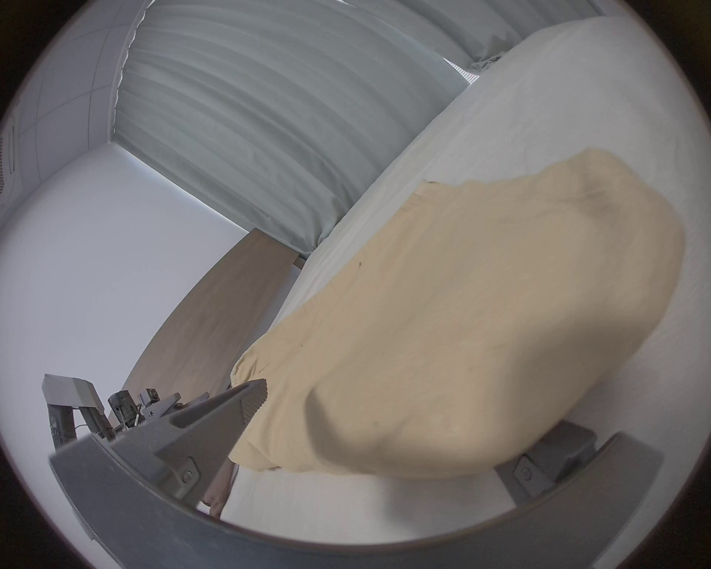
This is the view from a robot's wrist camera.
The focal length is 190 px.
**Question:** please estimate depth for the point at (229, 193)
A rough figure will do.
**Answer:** About 111 cm from the camera.

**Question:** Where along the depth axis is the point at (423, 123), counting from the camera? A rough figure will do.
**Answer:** I'd estimate 72 cm.

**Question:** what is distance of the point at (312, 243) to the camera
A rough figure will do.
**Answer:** Somewhere near 131 cm.

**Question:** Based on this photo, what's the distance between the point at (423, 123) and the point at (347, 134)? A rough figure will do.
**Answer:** approx 38 cm

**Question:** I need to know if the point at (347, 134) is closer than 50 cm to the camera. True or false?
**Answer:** false

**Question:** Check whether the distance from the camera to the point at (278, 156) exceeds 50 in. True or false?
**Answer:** false

